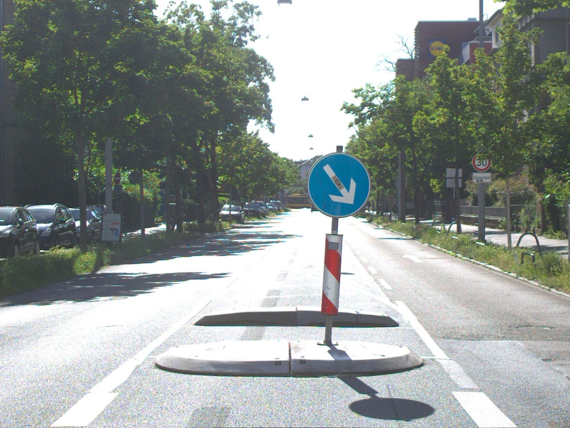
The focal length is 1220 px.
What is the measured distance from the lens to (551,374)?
1103 cm

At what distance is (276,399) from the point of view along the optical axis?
376 inches

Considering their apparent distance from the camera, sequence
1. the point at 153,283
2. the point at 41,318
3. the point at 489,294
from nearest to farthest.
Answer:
1. the point at 41,318
2. the point at 489,294
3. the point at 153,283

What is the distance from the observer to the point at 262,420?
8.61m

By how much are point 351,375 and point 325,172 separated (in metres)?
1.91

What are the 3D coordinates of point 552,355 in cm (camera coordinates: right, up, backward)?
(276, -145, -1263)

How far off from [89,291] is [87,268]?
657cm

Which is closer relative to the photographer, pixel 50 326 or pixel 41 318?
pixel 50 326

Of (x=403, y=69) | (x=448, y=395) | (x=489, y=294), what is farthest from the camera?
(x=403, y=69)

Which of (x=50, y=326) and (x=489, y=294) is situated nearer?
(x=50, y=326)

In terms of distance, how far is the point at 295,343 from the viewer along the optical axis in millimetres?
13314

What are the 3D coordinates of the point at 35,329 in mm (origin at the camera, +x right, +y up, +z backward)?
(-3118, -1428, -15246)

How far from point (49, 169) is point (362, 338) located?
55.6 metres

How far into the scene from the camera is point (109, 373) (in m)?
10.9

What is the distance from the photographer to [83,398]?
957 cm

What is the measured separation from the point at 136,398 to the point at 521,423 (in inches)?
118

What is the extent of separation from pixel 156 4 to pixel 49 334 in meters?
21.0

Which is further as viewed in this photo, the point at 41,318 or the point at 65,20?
the point at 65,20

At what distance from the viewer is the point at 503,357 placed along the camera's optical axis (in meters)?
12.5

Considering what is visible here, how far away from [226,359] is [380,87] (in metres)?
54.8

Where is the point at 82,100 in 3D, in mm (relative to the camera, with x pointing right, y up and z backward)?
(-5549, 3103, -33463)

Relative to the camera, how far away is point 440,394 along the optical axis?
9.63m

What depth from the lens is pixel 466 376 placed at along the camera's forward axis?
10868 mm
